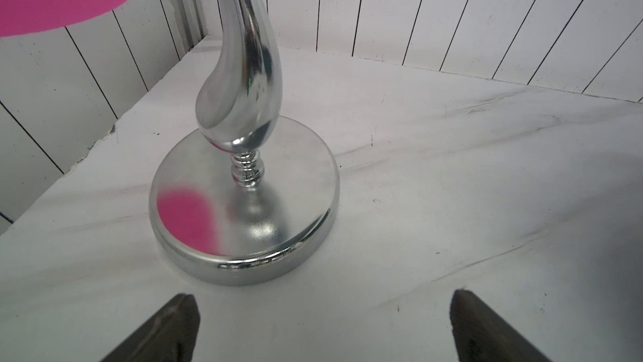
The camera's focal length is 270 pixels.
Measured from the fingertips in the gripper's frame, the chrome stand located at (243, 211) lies 5 centimeters to the left, 3 centimeters down and 9 centimeters forward.
